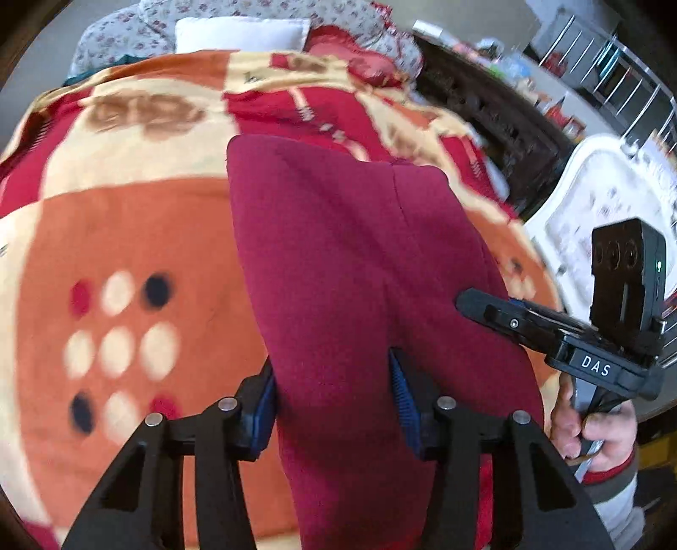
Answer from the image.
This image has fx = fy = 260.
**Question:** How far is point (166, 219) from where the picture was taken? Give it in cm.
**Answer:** 20.1

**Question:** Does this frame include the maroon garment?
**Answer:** Yes

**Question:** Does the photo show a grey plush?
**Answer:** No

